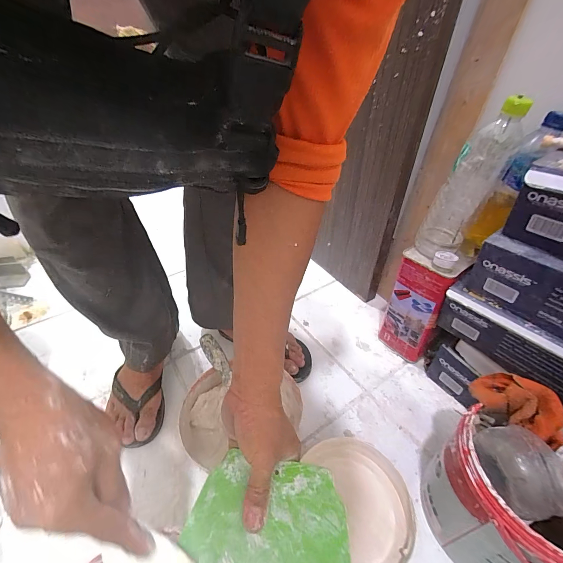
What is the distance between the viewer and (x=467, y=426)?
0.370m

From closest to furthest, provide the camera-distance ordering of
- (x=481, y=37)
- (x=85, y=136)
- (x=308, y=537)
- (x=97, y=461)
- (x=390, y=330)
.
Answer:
(x=85, y=136) < (x=97, y=461) < (x=308, y=537) < (x=481, y=37) < (x=390, y=330)

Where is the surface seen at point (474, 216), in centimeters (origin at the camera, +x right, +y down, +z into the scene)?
(34.5, -11.6, 52.5)

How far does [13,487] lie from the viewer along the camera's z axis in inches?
8.00

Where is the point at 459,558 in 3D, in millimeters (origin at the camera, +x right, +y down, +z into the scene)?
(239, 373, 395)

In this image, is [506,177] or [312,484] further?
[506,177]

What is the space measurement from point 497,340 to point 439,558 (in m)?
0.331

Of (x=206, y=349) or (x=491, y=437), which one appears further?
(x=206, y=349)

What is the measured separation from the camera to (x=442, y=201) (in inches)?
19.90

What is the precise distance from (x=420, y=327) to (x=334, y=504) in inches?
16.50

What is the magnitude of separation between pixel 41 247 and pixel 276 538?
1.456 ft

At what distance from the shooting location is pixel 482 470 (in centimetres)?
32.5

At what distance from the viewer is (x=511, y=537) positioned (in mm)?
302

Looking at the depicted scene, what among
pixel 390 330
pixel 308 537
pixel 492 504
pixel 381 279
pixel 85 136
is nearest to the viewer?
pixel 85 136

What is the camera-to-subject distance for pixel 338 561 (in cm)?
25.2

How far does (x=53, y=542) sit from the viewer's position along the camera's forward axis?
0.417m

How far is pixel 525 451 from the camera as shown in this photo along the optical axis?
307 mm

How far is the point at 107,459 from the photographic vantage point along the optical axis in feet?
0.766

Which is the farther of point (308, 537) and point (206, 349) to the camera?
point (206, 349)

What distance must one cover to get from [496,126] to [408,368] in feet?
1.559

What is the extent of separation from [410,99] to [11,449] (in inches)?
27.00

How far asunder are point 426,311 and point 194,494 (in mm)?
519

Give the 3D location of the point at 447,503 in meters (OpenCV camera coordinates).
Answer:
(0.222, 0.297, 0.392)
